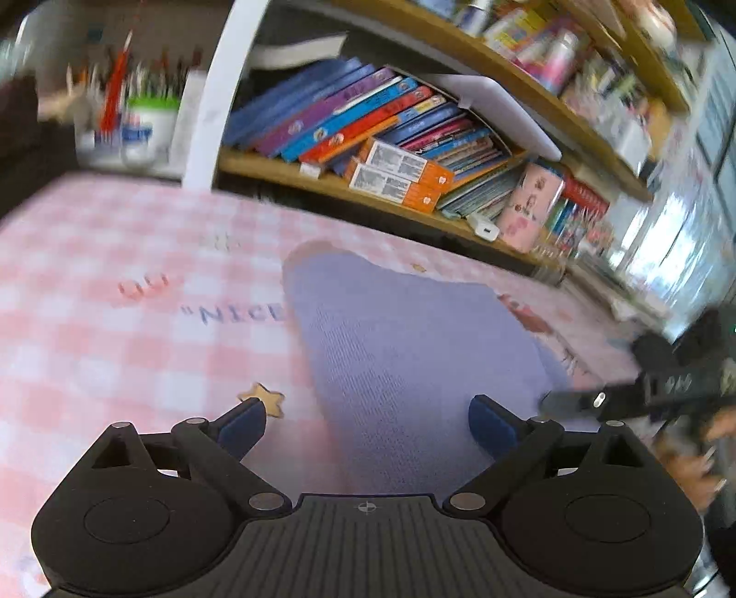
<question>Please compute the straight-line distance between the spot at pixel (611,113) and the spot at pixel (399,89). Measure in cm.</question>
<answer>41.7 cm or so.</answer>
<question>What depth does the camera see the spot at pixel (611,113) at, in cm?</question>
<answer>Roughly 44.5 cm.</answer>
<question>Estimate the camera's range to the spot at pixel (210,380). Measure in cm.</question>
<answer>About 18.1 cm.</answer>
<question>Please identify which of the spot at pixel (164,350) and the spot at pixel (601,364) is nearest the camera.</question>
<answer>I'd say the spot at pixel (164,350).</answer>
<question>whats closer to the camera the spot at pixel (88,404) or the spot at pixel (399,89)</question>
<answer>Looks like the spot at pixel (88,404).</answer>
